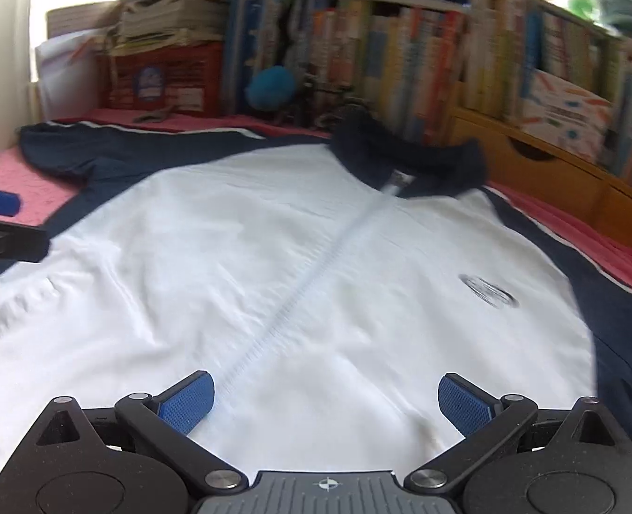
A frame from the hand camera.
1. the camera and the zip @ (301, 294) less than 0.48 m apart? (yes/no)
yes
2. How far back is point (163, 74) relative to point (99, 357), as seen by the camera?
0.412 m
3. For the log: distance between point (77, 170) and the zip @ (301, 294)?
0.349 m
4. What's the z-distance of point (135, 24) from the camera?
0.502 m
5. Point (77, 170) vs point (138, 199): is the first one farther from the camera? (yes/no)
yes
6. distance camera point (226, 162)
0.375 m
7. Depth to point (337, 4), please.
0.435 m
